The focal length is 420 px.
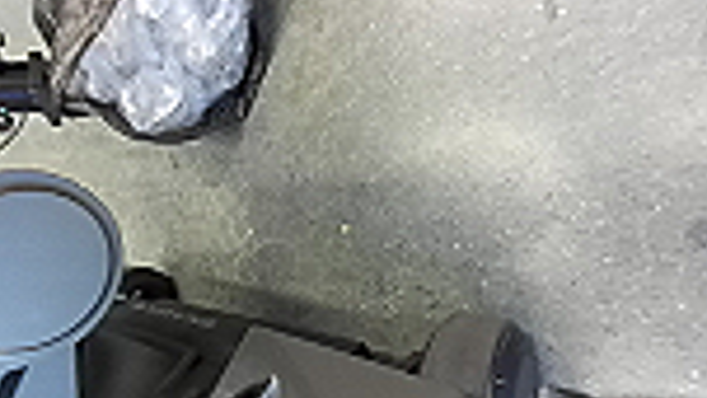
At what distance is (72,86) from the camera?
485 mm

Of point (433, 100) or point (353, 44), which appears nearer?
point (433, 100)

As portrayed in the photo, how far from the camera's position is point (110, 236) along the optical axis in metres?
0.316

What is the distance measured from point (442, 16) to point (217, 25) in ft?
0.857

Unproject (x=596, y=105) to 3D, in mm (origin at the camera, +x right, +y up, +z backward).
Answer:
(204, 79, -355)

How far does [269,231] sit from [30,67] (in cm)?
37.2

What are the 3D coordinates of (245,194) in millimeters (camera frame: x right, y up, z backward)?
(-155, 7, -608)

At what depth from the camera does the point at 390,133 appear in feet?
1.531

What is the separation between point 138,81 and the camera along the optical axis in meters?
0.505

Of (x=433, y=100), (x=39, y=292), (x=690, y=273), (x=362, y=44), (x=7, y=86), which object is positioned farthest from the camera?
(x=7, y=86)

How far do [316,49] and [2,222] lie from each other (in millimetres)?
362

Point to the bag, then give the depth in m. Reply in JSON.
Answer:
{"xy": [175, 53], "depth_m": 0.502}

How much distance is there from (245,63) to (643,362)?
527mm

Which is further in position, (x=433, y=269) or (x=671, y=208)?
(x=433, y=269)

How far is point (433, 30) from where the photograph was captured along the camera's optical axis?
0.432m

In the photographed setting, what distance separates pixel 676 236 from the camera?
13.00 inches

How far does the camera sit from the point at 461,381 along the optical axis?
1.016 feet

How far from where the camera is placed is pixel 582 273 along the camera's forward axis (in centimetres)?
36.9
